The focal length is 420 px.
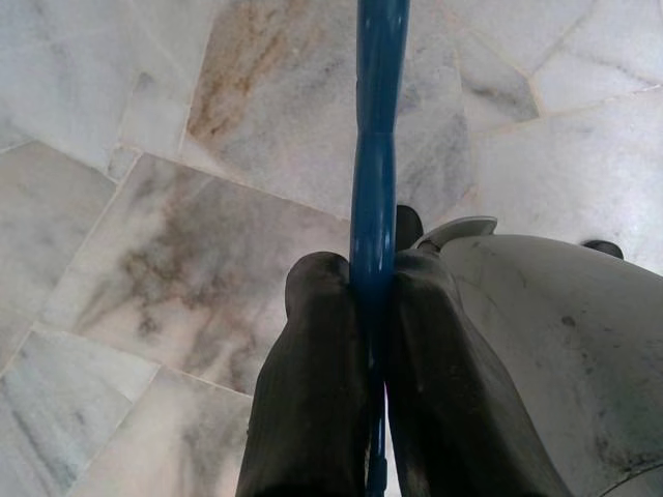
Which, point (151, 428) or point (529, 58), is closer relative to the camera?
point (529, 58)

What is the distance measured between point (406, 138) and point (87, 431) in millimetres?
705

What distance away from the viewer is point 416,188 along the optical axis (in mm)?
604

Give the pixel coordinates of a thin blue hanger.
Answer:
[373, 154]

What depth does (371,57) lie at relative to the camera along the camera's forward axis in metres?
0.077

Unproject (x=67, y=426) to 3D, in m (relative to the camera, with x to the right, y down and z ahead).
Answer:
(-0.450, 0.295, 0.697)

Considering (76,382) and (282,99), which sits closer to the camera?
(282,99)

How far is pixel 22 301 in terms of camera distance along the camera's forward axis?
2.232ft

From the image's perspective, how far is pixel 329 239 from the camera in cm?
62.8

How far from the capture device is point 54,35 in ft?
2.012

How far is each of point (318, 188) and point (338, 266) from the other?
0.540 m

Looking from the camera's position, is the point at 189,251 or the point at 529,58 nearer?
the point at 529,58

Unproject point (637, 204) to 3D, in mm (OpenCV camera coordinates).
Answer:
(430, -67, 585)

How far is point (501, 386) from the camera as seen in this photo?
61 mm

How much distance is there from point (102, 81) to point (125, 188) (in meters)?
0.165

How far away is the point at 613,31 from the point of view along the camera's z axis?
1.818 feet

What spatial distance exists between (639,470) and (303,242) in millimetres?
552

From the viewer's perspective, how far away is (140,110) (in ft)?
2.059
